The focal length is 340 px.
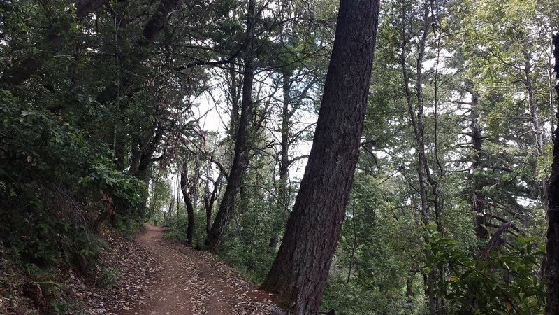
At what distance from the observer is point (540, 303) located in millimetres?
2525

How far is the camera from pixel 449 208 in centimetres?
1107

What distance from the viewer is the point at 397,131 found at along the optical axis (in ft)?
46.5

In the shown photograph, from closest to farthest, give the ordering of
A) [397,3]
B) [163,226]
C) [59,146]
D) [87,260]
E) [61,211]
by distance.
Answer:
[59,146], [61,211], [87,260], [397,3], [163,226]

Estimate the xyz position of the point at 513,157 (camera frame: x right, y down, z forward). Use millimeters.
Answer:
(10780, -16, 15672)

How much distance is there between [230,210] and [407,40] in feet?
25.9

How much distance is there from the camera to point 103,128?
21.2 feet

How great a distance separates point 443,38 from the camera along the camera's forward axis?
33.1 ft

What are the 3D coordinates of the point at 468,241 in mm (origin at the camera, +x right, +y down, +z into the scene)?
(6356, 2808, 11461)

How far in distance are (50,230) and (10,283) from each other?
111 cm

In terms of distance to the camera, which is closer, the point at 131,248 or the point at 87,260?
the point at 87,260

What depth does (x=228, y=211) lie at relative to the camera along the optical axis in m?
12.1

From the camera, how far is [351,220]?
13.7 metres

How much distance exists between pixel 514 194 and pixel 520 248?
1619 cm

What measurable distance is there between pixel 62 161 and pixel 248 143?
7.75 meters

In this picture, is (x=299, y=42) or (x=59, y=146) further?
(x=299, y=42)

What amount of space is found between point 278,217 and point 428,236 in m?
10.7

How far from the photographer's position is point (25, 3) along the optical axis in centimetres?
667

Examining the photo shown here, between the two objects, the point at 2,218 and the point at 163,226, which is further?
the point at 163,226

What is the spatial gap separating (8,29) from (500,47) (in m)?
12.7

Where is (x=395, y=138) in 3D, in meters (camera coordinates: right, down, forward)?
(4.94, -0.82, 14.55)

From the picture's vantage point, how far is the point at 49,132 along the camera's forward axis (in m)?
4.21

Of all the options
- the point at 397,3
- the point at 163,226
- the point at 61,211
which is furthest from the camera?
the point at 163,226
